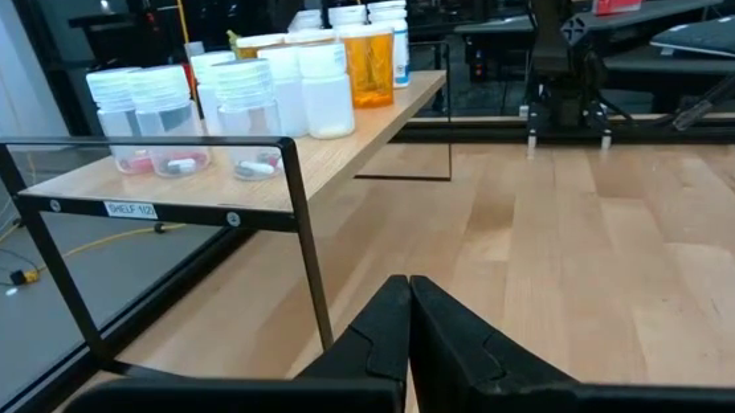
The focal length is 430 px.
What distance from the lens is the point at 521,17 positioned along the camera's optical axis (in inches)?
46.99

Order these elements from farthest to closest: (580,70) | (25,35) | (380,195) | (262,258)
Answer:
(25,35), (580,70), (380,195), (262,258)

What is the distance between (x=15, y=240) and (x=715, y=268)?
2.670 m

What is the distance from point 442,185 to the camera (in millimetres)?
579

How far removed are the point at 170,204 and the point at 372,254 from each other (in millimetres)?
243

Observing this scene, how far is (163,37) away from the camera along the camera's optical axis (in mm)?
2140

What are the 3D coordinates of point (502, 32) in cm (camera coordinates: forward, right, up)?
(109.6, 34.2, 44.0)

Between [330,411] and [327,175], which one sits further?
[327,175]

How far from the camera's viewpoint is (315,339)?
0.329 meters

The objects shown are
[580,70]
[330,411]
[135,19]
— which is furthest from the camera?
[135,19]

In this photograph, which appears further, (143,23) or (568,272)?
(143,23)

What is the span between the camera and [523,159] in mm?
635

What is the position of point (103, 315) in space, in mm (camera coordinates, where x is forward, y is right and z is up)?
(354, -221, -92)

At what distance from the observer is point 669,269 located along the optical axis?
1.188 feet

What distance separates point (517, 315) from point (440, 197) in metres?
0.235

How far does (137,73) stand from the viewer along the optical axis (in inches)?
9.66

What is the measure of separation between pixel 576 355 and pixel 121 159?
0.326 m

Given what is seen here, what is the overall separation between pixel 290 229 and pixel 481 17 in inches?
48.36

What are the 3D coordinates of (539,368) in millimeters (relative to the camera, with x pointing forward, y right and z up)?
(61, 25, -23)

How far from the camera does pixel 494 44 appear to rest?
115.4cm

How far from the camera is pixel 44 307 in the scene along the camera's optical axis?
150.6 cm

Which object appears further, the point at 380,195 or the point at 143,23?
the point at 143,23

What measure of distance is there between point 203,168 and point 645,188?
49.4 cm
